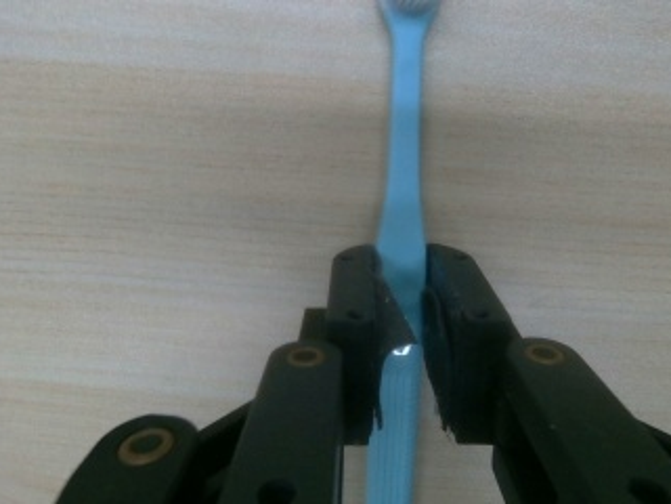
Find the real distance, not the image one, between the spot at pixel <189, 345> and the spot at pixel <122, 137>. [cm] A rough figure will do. around 6 cm
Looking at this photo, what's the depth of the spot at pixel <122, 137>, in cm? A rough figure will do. around 12 cm
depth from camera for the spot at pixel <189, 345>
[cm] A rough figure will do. around 14 cm
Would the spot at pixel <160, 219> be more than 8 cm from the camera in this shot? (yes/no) yes
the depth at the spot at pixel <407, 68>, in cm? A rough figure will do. around 11 cm
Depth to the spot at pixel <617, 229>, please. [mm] around 116 mm
